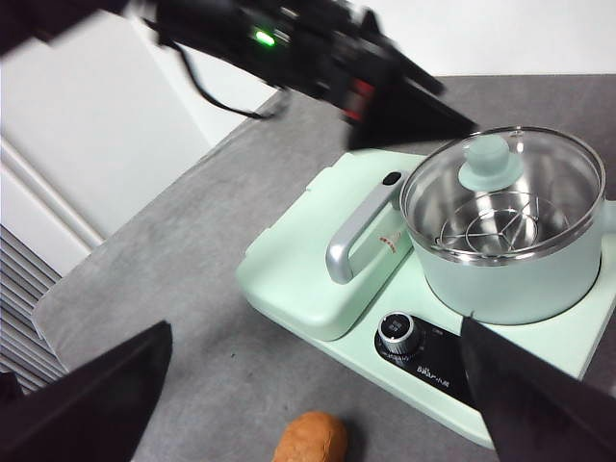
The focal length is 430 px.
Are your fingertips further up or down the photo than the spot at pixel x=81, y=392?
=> up
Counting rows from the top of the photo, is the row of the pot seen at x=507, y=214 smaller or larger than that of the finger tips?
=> smaller
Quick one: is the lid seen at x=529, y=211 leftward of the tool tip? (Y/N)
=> N
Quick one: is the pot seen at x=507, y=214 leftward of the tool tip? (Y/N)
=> N
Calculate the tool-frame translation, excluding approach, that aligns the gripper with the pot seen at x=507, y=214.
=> right by 17.9 cm / down by 6.2 cm
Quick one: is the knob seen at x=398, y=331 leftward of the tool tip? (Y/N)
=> N
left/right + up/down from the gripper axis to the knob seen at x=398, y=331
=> right by 7.4 cm / down by 15.2 cm
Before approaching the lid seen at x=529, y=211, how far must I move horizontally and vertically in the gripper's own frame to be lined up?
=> right by 19.3 cm / down by 5.5 cm
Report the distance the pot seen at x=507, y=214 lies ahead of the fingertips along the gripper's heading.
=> about 28.1 cm
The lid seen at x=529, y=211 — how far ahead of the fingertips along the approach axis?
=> about 26.9 cm
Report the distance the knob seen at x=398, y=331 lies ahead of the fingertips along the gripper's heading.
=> about 22.3 cm
